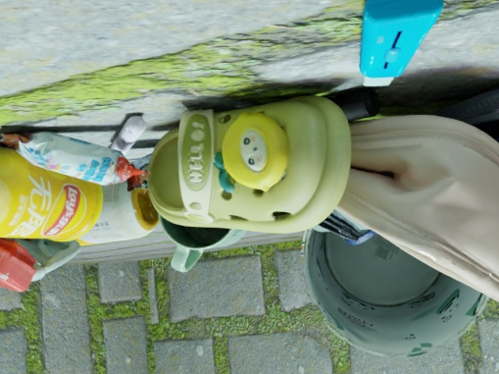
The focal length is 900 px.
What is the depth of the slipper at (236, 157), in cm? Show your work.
Edge pixels: (149, 164), (350, 164)
True size parallel to the image plane ≈ 13.8 cm
Apparent size = 350 - 149 = 201 px
Depth = focal length * true size / apparent size = 900 * 13.8 / 201 = 61.8 cm
